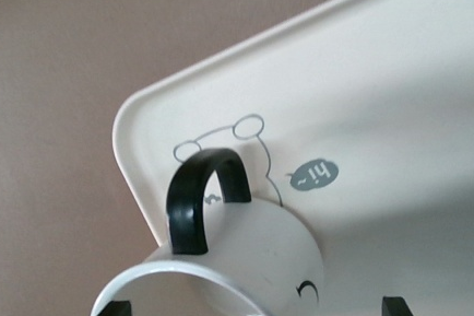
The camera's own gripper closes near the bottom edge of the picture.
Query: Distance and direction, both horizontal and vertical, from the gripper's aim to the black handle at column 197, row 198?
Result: left 2.6 cm / up 4.1 cm
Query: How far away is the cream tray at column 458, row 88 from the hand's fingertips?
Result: 13.5 cm
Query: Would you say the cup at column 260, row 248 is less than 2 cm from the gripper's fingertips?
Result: nope
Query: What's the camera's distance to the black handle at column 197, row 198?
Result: 17.3 cm
